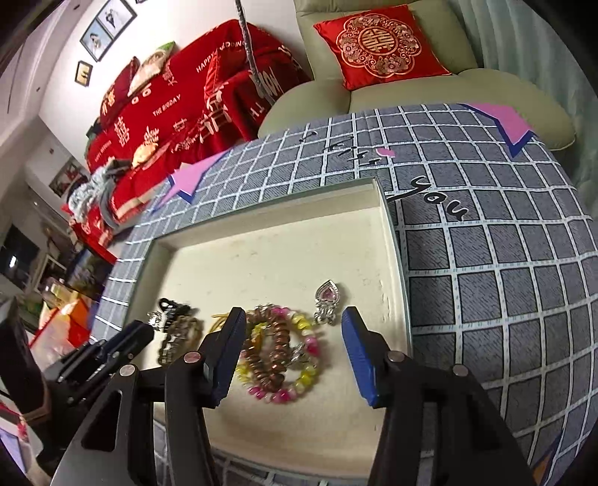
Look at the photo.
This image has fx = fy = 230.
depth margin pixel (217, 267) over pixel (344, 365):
98mm.
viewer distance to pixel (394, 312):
144mm.
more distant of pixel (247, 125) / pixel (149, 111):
Pixel (149, 111).
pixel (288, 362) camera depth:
141mm.
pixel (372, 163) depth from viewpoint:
231mm.
